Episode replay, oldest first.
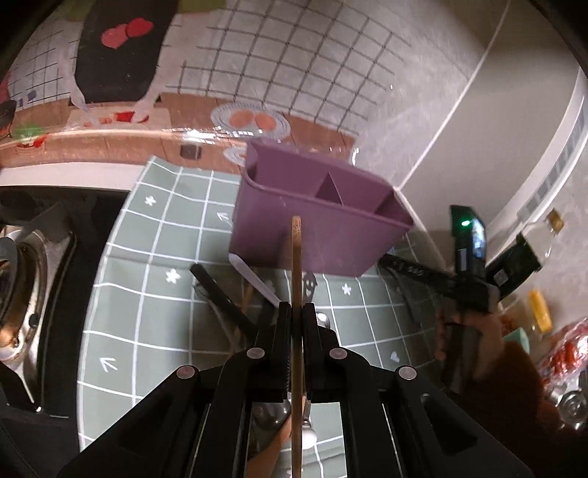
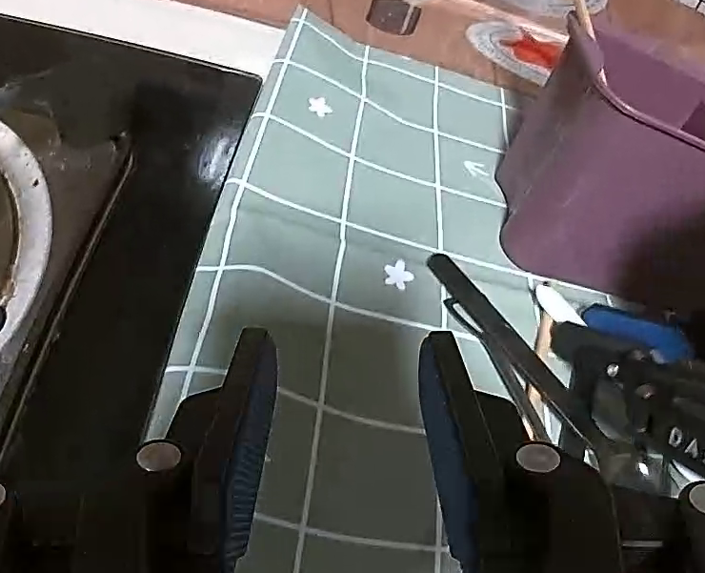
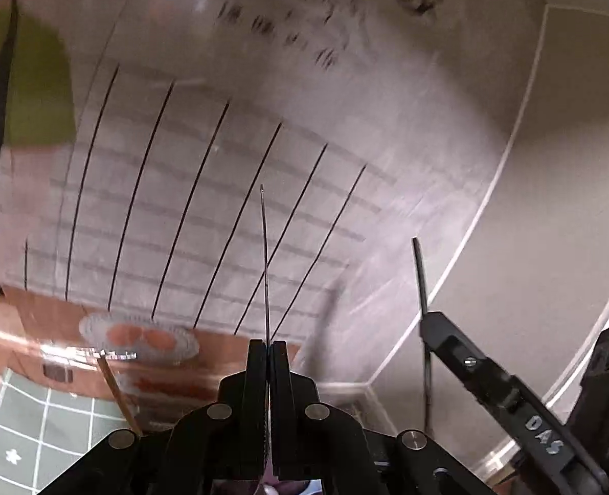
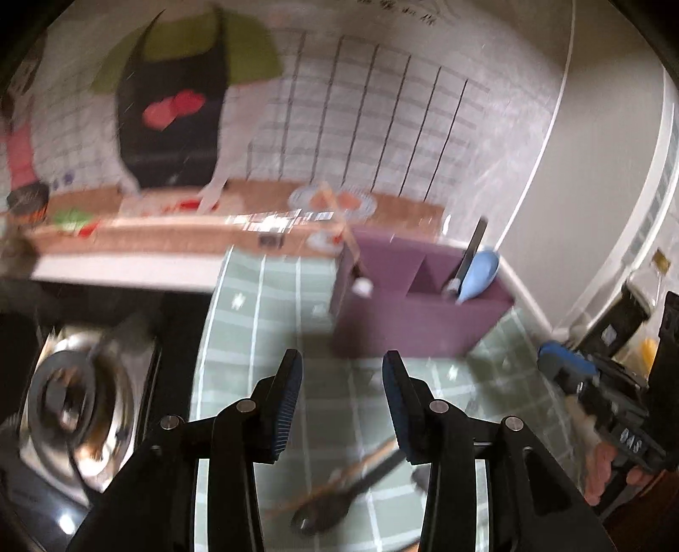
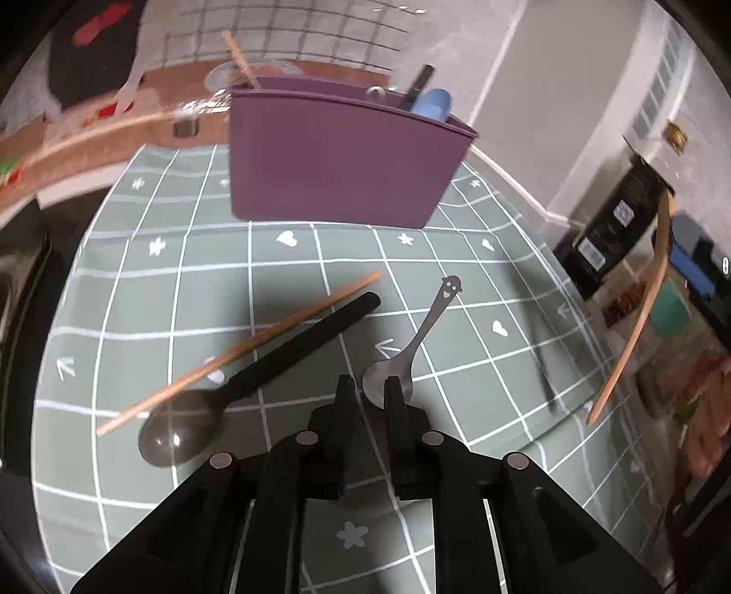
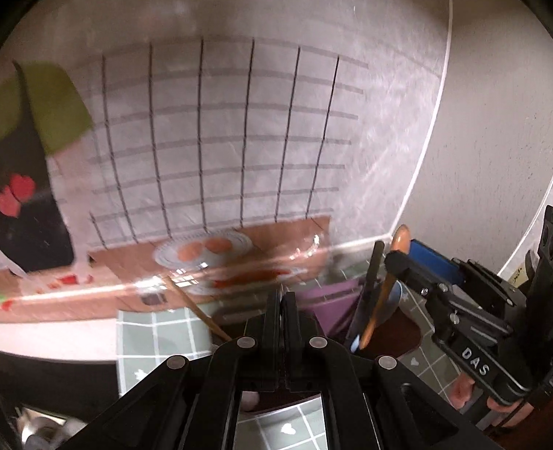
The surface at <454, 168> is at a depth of 23 centimetres.
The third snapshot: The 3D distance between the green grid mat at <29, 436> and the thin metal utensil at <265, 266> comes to 27 centimetres.
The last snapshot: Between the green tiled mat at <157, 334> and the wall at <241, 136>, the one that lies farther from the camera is the green tiled mat.
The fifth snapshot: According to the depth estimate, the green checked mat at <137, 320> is 12 centimetres from the camera.
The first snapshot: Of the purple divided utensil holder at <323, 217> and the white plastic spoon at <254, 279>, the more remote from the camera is the white plastic spoon.
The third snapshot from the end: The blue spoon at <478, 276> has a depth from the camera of 27 centimetres.
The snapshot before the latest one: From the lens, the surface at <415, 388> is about 15 centimetres away.
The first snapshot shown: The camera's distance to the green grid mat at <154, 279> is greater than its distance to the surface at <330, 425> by 3 centimetres.
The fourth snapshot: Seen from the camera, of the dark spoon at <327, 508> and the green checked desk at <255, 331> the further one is the green checked desk.
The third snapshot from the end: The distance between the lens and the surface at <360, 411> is 23 centimetres.
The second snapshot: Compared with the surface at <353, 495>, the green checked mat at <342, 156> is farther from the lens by 10 centimetres.
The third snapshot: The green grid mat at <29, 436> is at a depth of 16 centimetres.
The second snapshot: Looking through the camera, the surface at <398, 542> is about 19 centimetres away.
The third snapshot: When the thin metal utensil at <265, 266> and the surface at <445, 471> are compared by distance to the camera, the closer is the surface at <445, 471>.
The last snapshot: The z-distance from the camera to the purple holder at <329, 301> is 20 centimetres.
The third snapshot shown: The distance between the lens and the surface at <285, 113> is 21 centimetres.
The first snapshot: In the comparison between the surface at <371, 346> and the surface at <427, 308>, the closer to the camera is the surface at <371, 346>.
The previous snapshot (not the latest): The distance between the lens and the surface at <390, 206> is 22 centimetres.
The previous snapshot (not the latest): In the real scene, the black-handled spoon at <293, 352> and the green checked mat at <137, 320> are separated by 10 centimetres, point to point.
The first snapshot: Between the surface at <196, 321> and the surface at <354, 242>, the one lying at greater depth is the surface at <354, 242>.
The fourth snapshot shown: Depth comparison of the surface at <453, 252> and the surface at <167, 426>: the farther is the surface at <453, 252>.
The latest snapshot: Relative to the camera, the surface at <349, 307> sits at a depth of 21 centimetres.
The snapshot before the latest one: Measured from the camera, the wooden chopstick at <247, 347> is 14 centimetres away.
